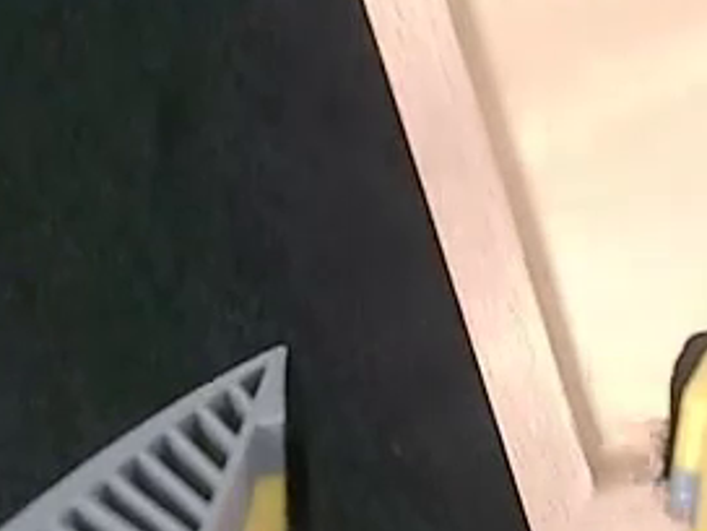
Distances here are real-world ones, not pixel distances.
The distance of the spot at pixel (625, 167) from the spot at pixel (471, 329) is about 3.0 cm.
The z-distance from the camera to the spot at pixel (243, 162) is 17.2 cm.
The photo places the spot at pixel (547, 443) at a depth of 16.3 cm.
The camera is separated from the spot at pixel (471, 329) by 16.0 cm.
